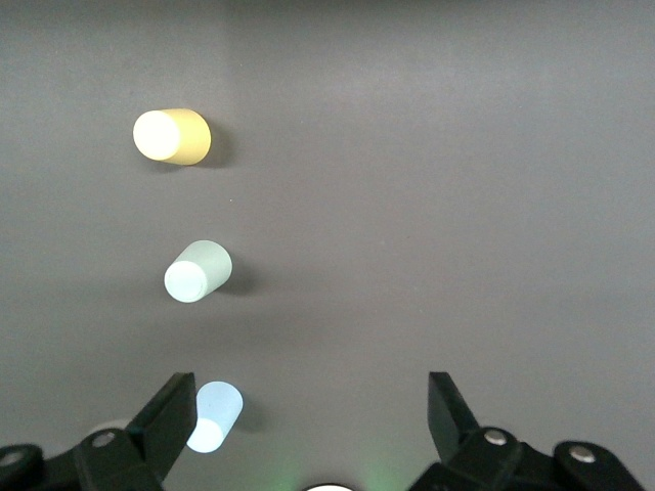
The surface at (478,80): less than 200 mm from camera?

nope

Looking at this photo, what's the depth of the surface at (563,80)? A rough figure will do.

Estimated at 521 mm.

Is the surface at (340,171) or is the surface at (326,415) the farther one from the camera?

The surface at (326,415) sits farther back.

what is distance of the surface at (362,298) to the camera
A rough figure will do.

About 598 mm.

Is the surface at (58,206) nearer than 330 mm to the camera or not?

nope

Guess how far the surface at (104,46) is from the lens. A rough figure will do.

It's 517 mm away.

